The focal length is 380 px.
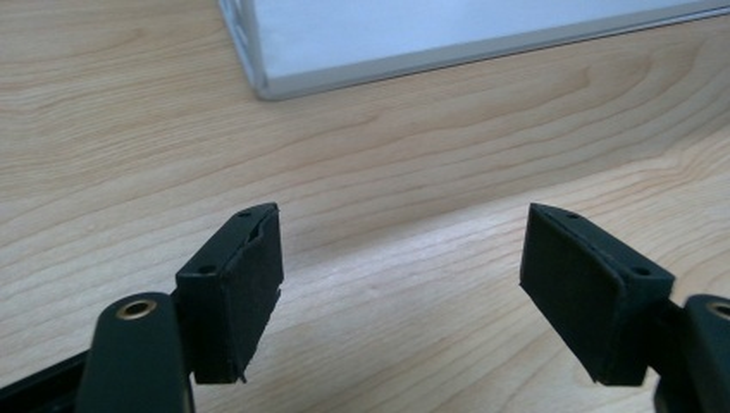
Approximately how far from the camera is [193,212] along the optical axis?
0.462 feet

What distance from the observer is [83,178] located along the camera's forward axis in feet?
0.471

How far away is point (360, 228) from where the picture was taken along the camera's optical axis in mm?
145

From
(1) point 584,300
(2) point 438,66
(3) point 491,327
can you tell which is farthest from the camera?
(2) point 438,66

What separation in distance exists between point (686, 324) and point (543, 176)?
0.116m

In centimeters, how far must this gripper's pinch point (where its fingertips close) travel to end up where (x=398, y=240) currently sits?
3.1

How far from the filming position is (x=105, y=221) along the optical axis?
13.5 cm

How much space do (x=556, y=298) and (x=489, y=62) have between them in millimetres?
165

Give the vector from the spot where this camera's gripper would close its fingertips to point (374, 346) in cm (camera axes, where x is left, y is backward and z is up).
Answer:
(0.7, -0.8, -3.8)

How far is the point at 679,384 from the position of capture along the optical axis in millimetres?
60

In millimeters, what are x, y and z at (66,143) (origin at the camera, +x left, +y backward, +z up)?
(122, -151, 26)

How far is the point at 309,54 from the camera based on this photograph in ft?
0.574

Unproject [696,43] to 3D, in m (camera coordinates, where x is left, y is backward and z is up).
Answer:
(-0.217, -0.244, 0.107)

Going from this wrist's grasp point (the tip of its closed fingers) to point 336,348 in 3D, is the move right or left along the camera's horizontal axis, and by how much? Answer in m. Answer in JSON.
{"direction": "left", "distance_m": 0.019}

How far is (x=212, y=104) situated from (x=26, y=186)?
3.01 inches

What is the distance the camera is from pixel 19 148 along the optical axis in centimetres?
14.7

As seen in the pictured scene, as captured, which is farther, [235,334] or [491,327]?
[491,327]

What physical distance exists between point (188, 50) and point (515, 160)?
17.0 cm

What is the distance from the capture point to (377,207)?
0.151m

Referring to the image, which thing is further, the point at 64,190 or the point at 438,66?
the point at 438,66

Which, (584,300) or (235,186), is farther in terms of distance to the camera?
(235,186)

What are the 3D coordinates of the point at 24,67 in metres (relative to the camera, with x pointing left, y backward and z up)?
(0.156, -0.171, 0.064)

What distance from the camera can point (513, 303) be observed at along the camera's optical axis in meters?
0.134

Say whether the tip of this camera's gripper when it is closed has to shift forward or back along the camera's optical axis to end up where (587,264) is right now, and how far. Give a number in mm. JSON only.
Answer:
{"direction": "back", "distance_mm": 40}

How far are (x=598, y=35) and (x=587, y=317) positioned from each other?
226 millimetres

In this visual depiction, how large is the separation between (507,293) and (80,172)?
169 mm

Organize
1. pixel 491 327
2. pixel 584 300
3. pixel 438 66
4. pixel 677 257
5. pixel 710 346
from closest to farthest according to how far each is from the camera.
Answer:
1. pixel 710 346
2. pixel 584 300
3. pixel 491 327
4. pixel 677 257
5. pixel 438 66
